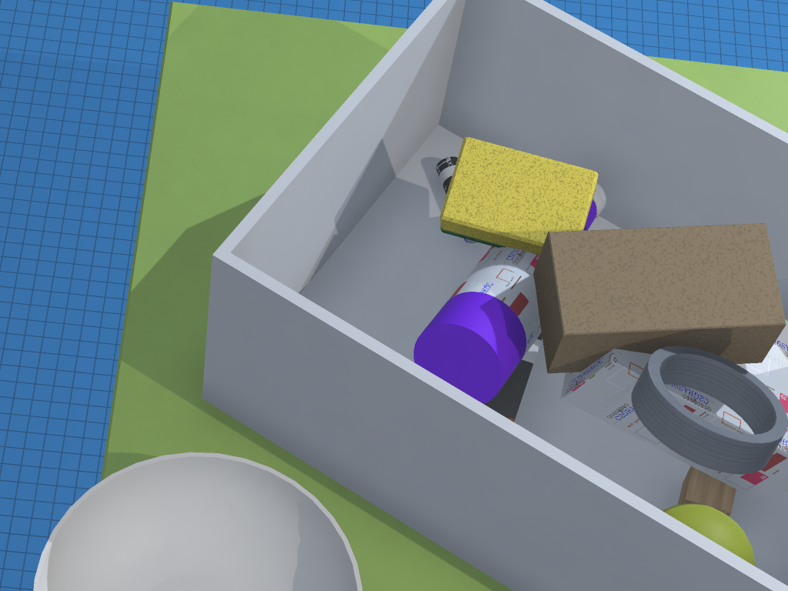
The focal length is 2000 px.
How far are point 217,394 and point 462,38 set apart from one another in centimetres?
30.5

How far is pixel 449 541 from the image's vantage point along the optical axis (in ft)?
4.21

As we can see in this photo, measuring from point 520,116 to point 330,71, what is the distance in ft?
0.54

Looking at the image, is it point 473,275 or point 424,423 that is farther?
point 473,275

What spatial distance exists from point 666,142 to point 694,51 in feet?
3.57

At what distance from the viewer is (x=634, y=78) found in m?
1.33

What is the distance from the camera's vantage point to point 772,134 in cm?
129.4

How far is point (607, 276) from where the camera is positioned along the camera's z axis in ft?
4.00

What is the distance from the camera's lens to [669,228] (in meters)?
1.24

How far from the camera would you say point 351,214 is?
139.4 cm

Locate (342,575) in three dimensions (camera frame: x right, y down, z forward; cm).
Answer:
(-3.2, 17.2, 123.2)

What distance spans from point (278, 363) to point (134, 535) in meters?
0.14

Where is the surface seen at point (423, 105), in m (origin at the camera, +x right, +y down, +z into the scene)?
(0.021, -0.135, 1.413)

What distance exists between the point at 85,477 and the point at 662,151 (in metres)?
0.85

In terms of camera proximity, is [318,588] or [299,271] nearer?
[318,588]

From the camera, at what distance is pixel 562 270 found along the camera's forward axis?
121.8cm

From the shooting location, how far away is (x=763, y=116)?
1.53m

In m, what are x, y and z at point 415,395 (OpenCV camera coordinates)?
(0.013, 0.059, 1.177)

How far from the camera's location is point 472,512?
4.065 feet

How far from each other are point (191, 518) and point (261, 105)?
0.35 metres
